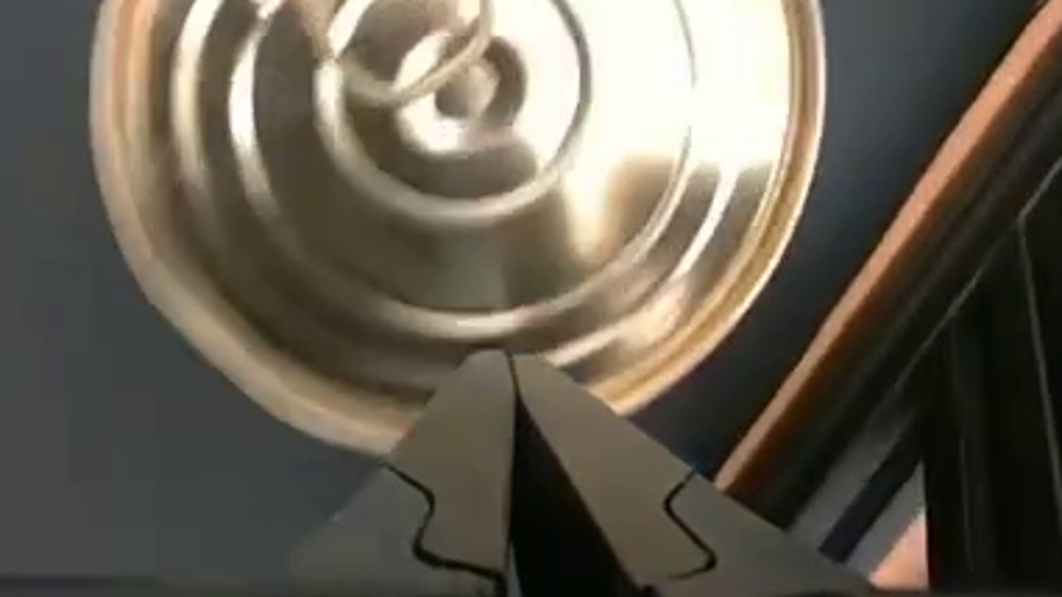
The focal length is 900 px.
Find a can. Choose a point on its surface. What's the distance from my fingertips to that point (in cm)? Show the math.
Where the fingertips would meet: at (516, 387), depth ≈ 10.9 cm
Can: at (464, 54), depth ≈ 13.4 cm
Forward = object depth − fingertip depth = 13.4 − 10.9 = 2.5 cm
Right of the fingertips ≈ -0.5 cm
Down from the fingertips ≈ -4.5 cm
Total distance = √(forward² + right² + down²) = √(2.5² + (-0.5)² + (-4.5)²) = 5.2 cm
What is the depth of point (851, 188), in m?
0.155
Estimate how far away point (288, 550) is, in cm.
15.9
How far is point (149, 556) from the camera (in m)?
0.156
